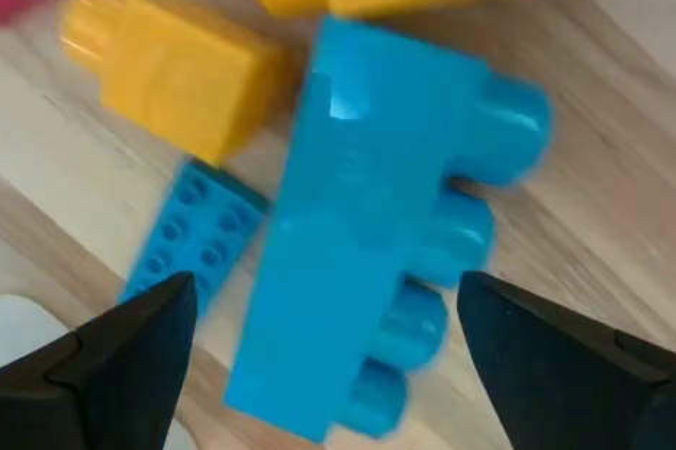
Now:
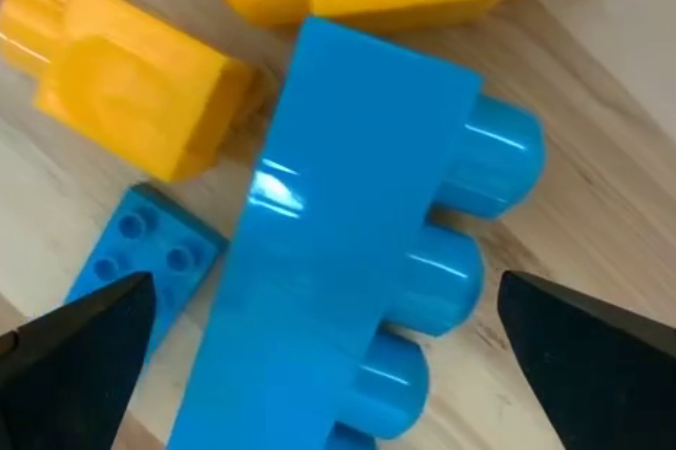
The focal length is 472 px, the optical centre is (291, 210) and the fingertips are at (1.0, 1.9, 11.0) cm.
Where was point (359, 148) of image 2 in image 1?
[376, 132]
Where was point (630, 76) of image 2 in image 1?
[650, 37]
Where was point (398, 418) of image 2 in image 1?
[419, 354]
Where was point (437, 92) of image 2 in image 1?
[446, 80]
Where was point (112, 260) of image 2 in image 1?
[174, 224]
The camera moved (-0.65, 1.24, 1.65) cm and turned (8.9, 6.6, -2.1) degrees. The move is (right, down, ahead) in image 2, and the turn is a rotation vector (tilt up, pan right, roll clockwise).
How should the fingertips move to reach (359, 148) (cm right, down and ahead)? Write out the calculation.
Same point in image 1: (376, 132)
Lens distortion: small
With the camera's turn undone = (376, 132) rotated by (-8.9, -6.6, 2.1) degrees = (321, 209)
Parallax in y = 209 - 148 = 61 px
Pixels from centre = 209 - 210 = -1 px
Depth = (focal length * move down - pixels from centre * move ahead) / parallax = (472 * 1.24 - (-1) * 1.65) / 61 = (585.28 - (-1.65)) / 61 = 586.93 / 61 = 9.6 cm
Right of the camera = (x - centre x) * depth / focal length = (359 - 291) * 9.6 / 472 = 1.4 cm
Down from the camera = (y - centre y) * depth / focal length = (148 - 210) * 9.6 / 472 = -1.3 cm
From the fingertips = (right, down, depth) - fingertips = (1.4, -1.3, 9.6) - (1.0, 1.9, 11.0) = (0.4, -3.2, -1.4) cm
Would closing now pinch that exact spot? no
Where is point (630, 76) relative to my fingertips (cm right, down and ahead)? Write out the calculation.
Same point in image 1: (650, 37)
Lens distortion: small
With the camera's turn undone = (650, 37) rotated by (-8.9, -6.6, 2.1) degrees = (563, 136)
Parallax in x = 563 - 630 = -67 px
Pixels from centre = 563 - 291 = 272 px
Depth = (focal length * move right - pixels from centre * move ahead) / parallax = (472 * (-0.65) - 272 * 1.65) / (-67) = (-306.8 - 448.8) / (-67) = -755.6 / (-67) = 11.3 cm
Right of the camera = (x - centre x) * depth / focal length = (630 - 291) * 11.3 / 472 = 8.1 cm
Down from the camera = (y - centre y) * depth / focal length = (76 - 210) * 11.3 / 472 = -3.2 cm
From the fingertips = (right, down, depth) - fingertips = (8.1, -3.2, 11.3) - (1.0, 1.9, 11.0) = (7.1, -5.1, 0.3) cm
Would closing now pinch that exact spot? no
